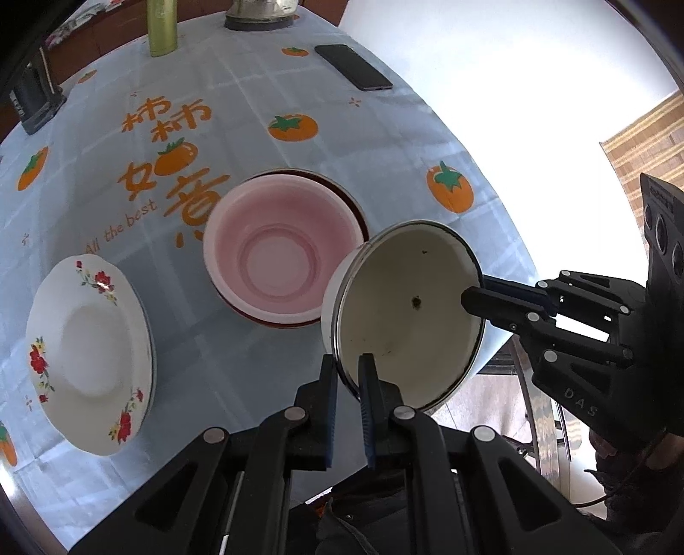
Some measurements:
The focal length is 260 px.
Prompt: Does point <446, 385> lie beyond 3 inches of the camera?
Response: Yes

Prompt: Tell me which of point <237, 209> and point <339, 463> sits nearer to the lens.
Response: Point <237, 209>

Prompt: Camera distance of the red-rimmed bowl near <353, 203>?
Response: About 8.1 inches

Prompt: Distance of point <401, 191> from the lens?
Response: About 11.7 inches

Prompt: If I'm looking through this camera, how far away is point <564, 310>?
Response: About 5.0 inches

